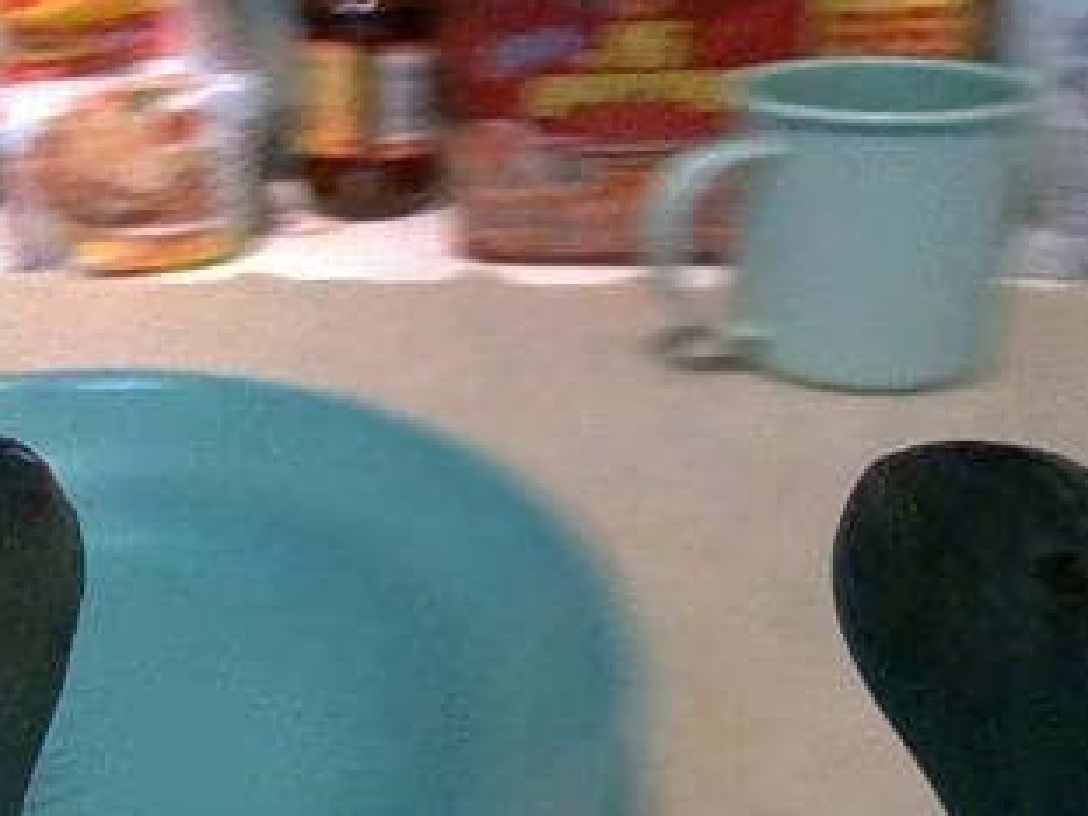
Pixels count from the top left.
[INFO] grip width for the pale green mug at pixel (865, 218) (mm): 96
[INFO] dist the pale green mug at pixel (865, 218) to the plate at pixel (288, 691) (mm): 212
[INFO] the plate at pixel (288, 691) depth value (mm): 258
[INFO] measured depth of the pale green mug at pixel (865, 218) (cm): 37.7
